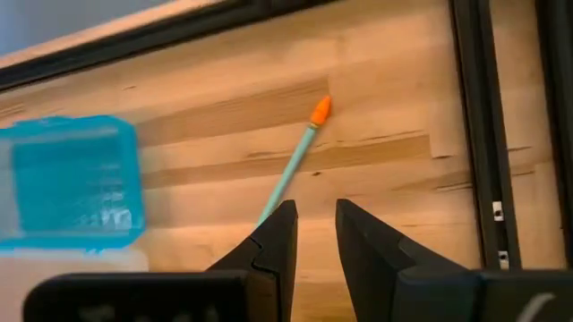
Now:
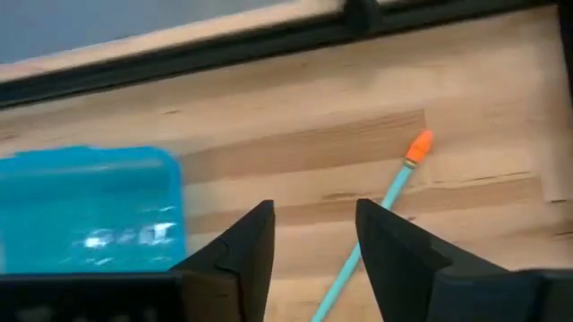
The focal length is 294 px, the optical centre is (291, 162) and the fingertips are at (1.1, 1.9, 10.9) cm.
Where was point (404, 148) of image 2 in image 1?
[310, 112]
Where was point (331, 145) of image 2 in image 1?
[252, 111]
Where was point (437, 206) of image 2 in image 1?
[339, 163]
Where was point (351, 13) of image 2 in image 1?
out of view
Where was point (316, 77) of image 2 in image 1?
[240, 52]
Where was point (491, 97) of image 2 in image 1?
[386, 63]
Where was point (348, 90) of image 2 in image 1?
[265, 63]
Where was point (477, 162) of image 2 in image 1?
[373, 123]
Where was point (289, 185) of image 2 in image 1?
[220, 146]
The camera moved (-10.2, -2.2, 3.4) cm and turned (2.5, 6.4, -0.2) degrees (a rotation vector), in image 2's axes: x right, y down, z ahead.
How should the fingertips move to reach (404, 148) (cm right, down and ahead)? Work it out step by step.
In image 1: (310, 112)
Lens distortion: small
Corrected for the turn = (310, 112) rotated by (-2.5, -6.4, 0.2) degrees = (277, 125)
Disparity in x = 277 - 404 = -127 px
Pixels from centre = 277 - 291 = -14 px
Depth = (focal length * move right - pixels from centre * move ahead) / disparity = (294 * (-10.2) - (-14) * 3.4) / (-127) = (-2998.8 - (-47.6)) / (-127) = -2951.2 / (-127) = 23.2 cm
Right of the camera = (x - centre x) * depth / focal length = (404 - 291) * 23.2 / 294 = 8.9 cm
Down from the camera = (y - centre y) * depth / focal length = (148 - 162) * 23.2 / 294 = -1.1 cm
From the fingertips = (right, down, depth) - fingertips = (8.9, -1.1, 23.2) - (1.1, 1.9, 10.9) = (7.8, -3.0, 12.3) cm
Between the fingers? no
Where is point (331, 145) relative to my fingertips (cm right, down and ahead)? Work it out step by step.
In image 1: (252, 111)
Lens distortion: small
Corrected for the turn = (252, 111) rotated by (-2.5, -6.4, 0.2) degrees = (218, 123)
Disparity in x = 218 - 331 = -113 px
Pixels from centre = 218 - 291 = -73 px
Depth = (focal length * move right - pixels from centre * move ahead) / disparity = (294 * (-10.2) - (-73) * 3.4) / (-113) = (-2998.8 - (-248.2)) / (-113) = -2750.6 / (-113) = 24.3 cm
Right of the camera = (x - centre x) * depth / focal length = (331 - 291) * 24.3 / 294 = 3.3 cm
Down from the camera = (y - centre y) * depth / focal length = (145 - 162) * 24.3 / 294 = -1.4 cm
From the fingertips = (right, down, depth) - fingertips = (3.3, -1.4, 24.3) - (1.1, 1.9, 10.9) = (2.2, -3.3, 13.4) cm
Between the fingers? no
